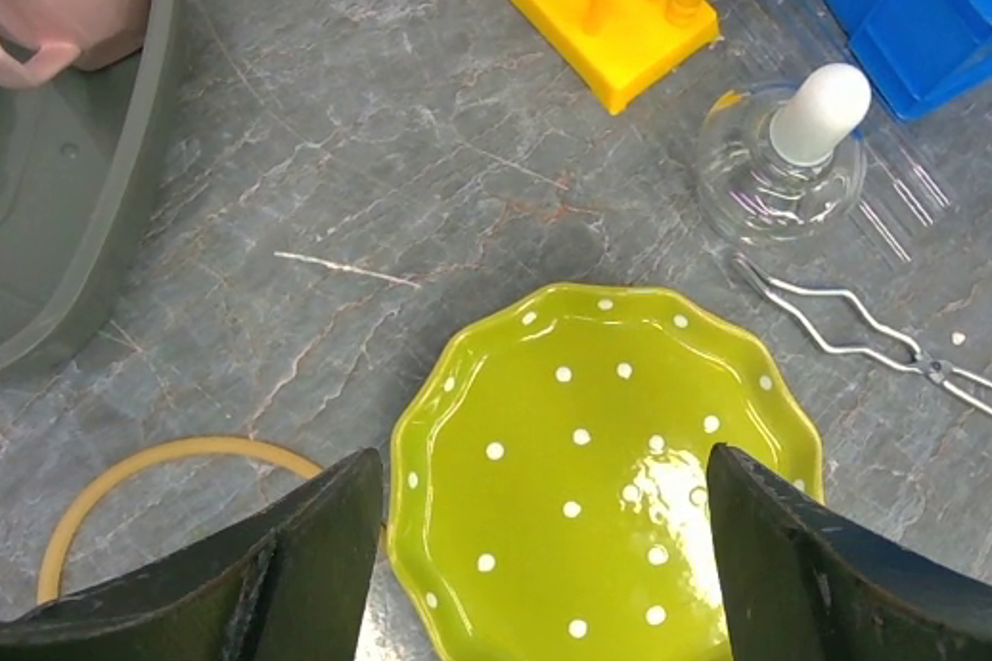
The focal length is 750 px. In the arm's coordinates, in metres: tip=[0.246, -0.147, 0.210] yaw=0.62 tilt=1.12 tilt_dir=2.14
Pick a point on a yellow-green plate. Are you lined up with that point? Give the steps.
Yellow-green plate: at (600, 497)
Spot straight below the gripper: (509, 517)
Error right in the picture ≈ 0.041 m
Error up in the picture ≈ 0.009 m
Picture right, in the arm's axes = (cos(yaw), sin(yaw)) = (cos(0.62), sin(0.62)) = (0.814, 0.581)
Picture up, in the arm's axes = (-sin(yaw), cos(yaw)) = (-0.581, 0.814)
Move = error right × picture right + error up × picture up = 0.041 × (0.814, 0.581) + 0.009 × (-0.581, 0.814) = (0.028, 0.031) m
New position = tip + move = (0.246, -0.147) + (0.028, 0.031) = (0.274, -0.116) m
Length of the move = √(0.028² + 0.031²) = 0.042 m
Lined up (within 0.02 m)? 0.042 ≥ 0.02, so no
